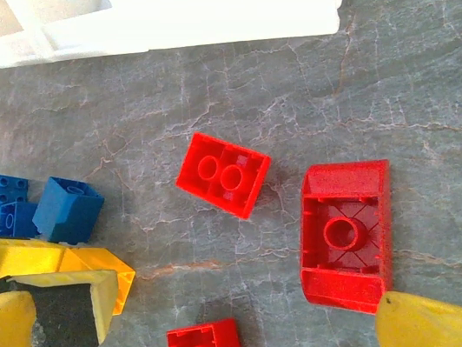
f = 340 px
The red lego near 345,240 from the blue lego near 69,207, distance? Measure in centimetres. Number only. 18.6
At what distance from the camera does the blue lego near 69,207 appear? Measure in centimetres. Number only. 24.1
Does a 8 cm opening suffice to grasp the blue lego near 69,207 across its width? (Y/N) Y
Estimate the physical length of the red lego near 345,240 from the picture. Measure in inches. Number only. 2.3
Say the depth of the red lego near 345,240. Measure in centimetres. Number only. 13.6
